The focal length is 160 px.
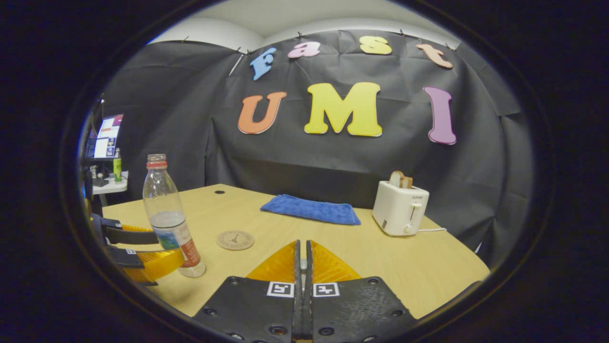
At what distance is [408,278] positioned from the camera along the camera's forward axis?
0.657 ft

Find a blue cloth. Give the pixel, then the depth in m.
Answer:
[310, 210], 0.554 m

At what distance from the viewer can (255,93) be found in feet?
2.862

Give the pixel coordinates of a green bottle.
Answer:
(116, 170)

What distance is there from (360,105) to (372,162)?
0.304 meters

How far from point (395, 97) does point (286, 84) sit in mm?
639

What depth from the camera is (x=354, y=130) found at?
625mm

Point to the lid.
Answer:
[302, 264]

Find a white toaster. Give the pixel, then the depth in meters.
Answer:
(399, 206), 0.380 meters

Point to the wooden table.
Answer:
(428, 271)

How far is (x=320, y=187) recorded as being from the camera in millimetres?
747

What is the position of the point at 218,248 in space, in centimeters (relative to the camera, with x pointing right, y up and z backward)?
(-18.4, -15.4, -28.3)

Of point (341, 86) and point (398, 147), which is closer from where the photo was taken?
point (398, 147)

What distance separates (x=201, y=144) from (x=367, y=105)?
1183 millimetres

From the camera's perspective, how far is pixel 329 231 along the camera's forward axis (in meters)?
0.437

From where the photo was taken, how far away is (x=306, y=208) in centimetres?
56.6

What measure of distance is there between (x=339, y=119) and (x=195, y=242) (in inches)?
29.46

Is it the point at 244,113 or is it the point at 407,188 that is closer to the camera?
the point at 407,188

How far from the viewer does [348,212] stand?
569 millimetres

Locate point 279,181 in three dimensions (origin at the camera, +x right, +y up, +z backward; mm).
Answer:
(-122, 32, -839)

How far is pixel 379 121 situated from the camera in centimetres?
56.3

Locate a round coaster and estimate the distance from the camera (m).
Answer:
(235, 240), 0.324 m

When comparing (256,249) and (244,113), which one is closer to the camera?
(256,249)
